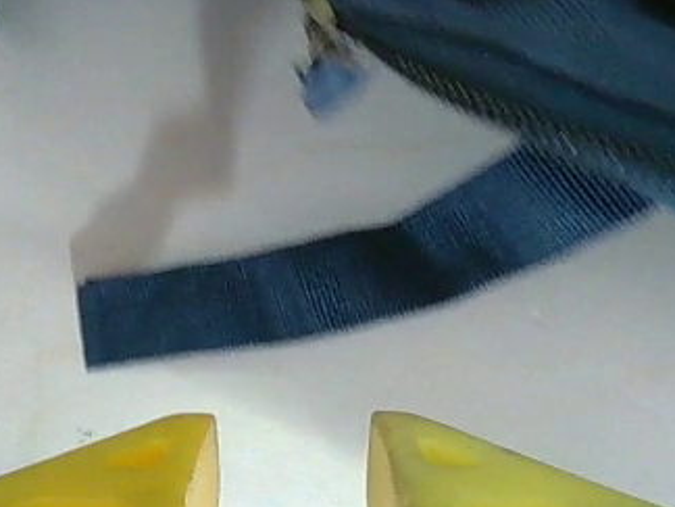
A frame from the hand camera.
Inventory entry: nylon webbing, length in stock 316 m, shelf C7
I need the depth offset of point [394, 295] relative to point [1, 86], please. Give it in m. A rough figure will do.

-0.03 meters

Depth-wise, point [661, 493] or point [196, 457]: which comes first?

Point [196, 457]

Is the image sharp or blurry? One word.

Blurry

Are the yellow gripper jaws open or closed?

Open, with a gap between

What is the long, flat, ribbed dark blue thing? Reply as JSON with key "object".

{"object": "strap"}

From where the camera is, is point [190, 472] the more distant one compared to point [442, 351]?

No

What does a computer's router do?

A router passes data between networks, such as between a home network and the internet.

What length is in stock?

316 m

